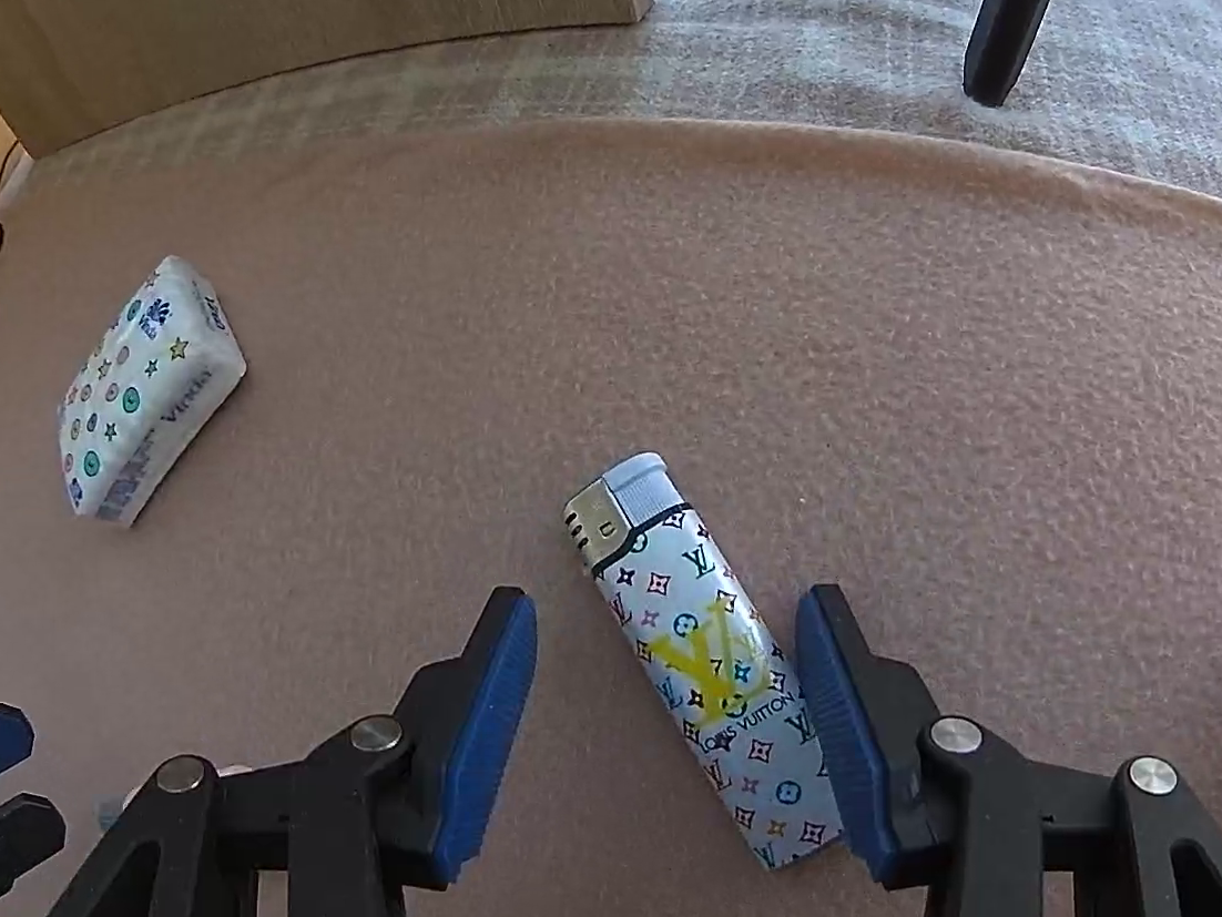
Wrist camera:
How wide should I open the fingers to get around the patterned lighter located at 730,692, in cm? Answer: Just about 2.2 cm.
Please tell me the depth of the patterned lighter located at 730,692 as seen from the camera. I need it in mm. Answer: About 112 mm.
